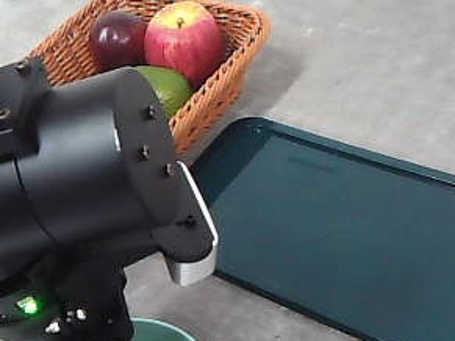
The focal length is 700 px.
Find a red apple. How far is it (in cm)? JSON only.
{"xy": [183, 43], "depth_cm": 60.3}
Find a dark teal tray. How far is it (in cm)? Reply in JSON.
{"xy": [408, 255], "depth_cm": 50.2}
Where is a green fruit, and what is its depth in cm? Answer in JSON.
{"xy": [172, 89], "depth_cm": 58.8}
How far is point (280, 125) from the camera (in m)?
0.61
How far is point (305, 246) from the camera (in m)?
0.53
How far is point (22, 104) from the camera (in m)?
0.26
